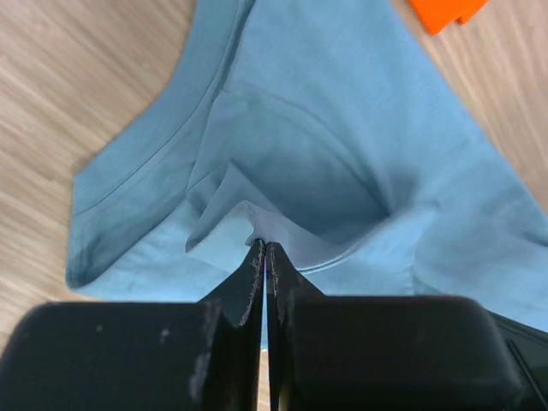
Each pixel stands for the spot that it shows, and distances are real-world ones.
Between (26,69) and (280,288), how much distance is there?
0.185 meters

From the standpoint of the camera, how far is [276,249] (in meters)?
0.133

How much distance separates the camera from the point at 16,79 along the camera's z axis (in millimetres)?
178

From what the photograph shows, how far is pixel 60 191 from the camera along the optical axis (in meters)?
0.206

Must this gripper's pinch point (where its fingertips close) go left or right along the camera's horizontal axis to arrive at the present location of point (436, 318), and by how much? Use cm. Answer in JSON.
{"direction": "right", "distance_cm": 1.9}

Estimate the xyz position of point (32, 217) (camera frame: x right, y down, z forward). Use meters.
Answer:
(-0.151, 0.006, 0.207)

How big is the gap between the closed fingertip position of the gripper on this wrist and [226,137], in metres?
0.096

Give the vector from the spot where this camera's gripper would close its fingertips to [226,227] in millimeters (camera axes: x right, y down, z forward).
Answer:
(-24, -7, 45)

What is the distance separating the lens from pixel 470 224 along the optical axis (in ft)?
1.026

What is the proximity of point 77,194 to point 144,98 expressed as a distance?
0.073 metres

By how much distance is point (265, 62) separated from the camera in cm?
20.3

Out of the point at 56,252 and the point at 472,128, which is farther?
the point at 472,128

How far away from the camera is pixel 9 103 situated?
18.1 cm

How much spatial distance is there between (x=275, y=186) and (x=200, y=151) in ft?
0.190

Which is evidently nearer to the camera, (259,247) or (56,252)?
(259,247)

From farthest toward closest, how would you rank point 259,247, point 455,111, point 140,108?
point 455,111
point 140,108
point 259,247

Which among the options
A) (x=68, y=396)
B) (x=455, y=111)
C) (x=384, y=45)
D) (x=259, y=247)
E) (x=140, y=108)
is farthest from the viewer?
(x=455, y=111)

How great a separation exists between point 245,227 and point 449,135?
7.22 inches

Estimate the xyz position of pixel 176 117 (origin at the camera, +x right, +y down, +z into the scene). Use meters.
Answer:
(-0.060, -0.055, 0.206)

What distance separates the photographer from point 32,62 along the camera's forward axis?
177 millimetres

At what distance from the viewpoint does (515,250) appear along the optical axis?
349mm

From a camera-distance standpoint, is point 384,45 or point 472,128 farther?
point 472,128

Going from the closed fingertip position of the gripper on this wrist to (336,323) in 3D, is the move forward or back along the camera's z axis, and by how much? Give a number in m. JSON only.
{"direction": "back", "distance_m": 0.117}

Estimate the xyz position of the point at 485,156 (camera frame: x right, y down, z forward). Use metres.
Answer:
(0.178, -0.043, 0.282)

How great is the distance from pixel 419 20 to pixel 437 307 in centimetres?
24.7

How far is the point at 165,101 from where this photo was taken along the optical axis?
0.661 feet

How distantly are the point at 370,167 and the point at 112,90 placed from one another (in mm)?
181
